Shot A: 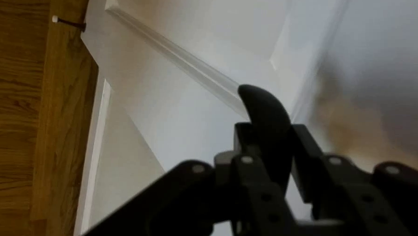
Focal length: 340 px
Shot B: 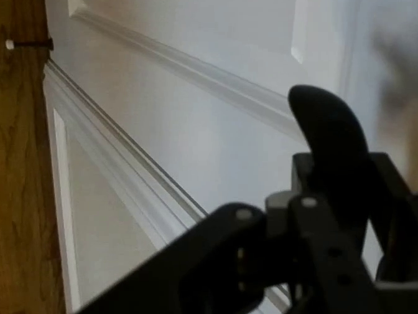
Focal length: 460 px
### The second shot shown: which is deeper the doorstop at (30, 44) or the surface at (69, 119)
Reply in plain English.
Of the doorstop at (30, 44) and the surface at (69, 119), the camera is farther from the doorstop at (30, 44).

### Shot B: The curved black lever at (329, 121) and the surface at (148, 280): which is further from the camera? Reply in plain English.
Depth comparison of the curved black lever at (329, 121) and the surface at (148, 280): the farther is the curved black lever at (329, 121).

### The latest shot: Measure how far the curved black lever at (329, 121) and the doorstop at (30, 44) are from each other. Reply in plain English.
A string stretched from the curved black lever at (329, 121) to the doorstop at (30, 44) would measure 100.0 cm.

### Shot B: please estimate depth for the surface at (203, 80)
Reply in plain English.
The range from the camera to the surface at (203, 80) is 37.5 cm.

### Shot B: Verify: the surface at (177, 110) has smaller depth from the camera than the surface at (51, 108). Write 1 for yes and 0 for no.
1

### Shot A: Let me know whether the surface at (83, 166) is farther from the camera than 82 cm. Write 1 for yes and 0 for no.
1

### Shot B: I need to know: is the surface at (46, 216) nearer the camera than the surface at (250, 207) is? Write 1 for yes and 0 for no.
0

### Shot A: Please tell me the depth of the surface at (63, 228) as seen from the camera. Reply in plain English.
The camera's distance to the surface at (63, 228) comes out to 129.4 cm.

